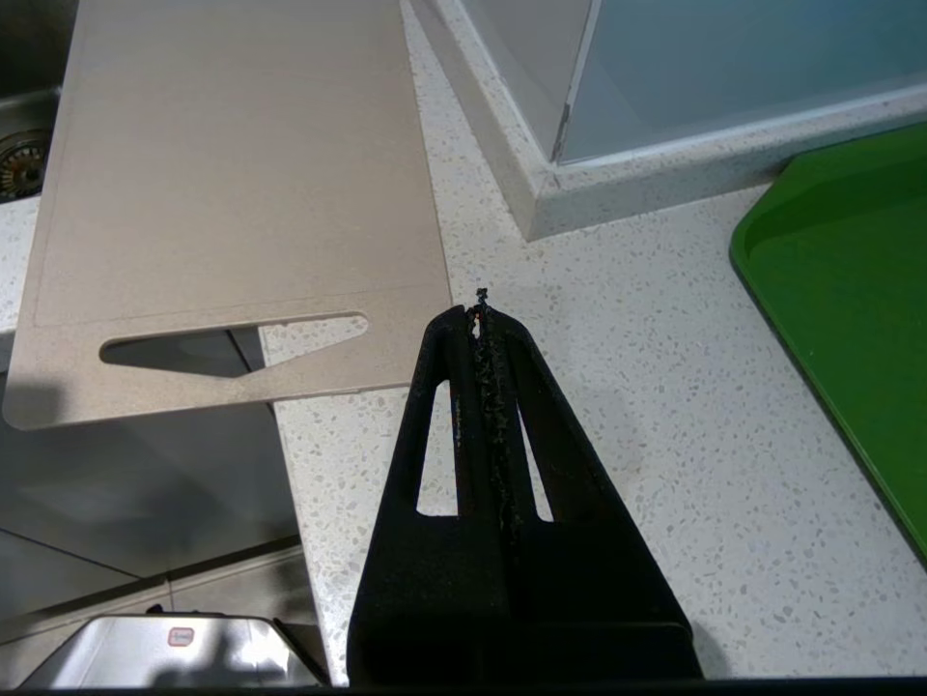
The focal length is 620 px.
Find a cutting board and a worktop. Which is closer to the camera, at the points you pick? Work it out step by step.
Cutting board: at (229, 174), depth ≈ 39.2 cm
Worktop: at (617, 406), depth ≈ 32.9 cm
Compare the depths: 32.9 < 39.2
Answer: worktop
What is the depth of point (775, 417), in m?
0.33
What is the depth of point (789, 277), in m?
0.36
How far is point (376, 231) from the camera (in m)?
0.37
